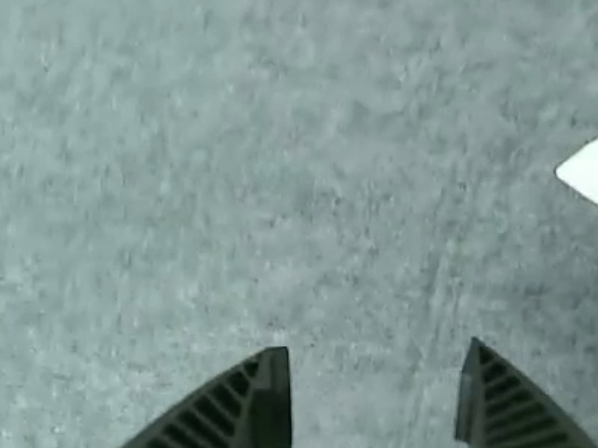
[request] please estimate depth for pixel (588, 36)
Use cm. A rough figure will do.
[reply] Maybe 30 cm.
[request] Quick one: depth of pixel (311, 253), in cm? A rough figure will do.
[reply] I'd estimate 31 cm.
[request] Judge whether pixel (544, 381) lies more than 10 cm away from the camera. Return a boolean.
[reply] True
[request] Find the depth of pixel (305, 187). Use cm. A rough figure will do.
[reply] Roughly 32 cm.
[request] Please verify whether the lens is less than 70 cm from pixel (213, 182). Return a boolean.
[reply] True
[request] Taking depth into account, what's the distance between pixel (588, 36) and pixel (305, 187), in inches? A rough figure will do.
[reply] 6 in or so.
